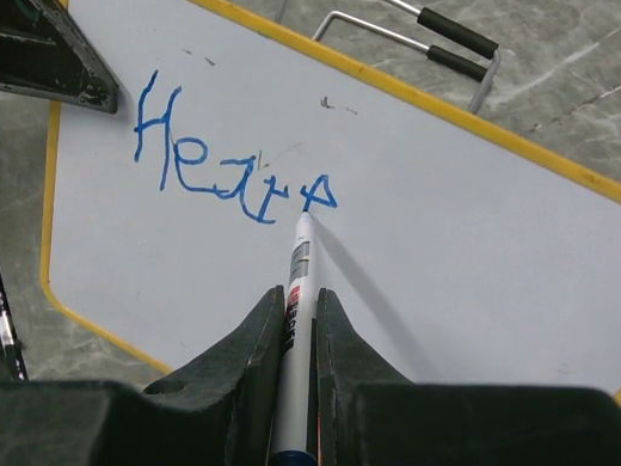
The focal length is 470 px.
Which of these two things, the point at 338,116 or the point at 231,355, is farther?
the point at 338,116

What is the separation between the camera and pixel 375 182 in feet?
0.625

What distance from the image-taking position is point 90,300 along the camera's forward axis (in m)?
0.273

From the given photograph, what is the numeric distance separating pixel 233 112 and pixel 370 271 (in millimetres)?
90

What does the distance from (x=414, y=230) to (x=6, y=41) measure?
7.89 inches

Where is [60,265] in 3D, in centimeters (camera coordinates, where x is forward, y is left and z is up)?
(27.1, 14.4, -1.9)

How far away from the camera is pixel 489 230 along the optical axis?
0.596 feet

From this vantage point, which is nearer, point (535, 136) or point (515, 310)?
point (515, 310)

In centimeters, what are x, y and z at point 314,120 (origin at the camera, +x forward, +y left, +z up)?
(18.7, -0.2, 4.5)

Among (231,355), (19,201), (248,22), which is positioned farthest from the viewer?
(19,201)

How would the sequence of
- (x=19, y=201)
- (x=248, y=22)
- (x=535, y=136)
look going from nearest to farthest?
(x=248, y=22) < (x=535, y=136) < (x=19, y=201)

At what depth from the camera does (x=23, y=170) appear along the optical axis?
16.85 inches

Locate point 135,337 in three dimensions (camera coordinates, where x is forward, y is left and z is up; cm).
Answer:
(27.2, 10.1, -6.1)

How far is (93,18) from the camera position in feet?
0.670

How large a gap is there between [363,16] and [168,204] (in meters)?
0.280

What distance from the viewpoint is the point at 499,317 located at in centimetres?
19.3

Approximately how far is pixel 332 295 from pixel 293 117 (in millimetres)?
82

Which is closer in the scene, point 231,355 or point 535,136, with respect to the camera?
point 231,355

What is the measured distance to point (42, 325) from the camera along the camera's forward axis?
0.390 metres

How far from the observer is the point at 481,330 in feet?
0.651

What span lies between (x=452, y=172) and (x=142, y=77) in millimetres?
138

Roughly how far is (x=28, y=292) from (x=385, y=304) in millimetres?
333

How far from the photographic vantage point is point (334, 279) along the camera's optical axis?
0.706ft
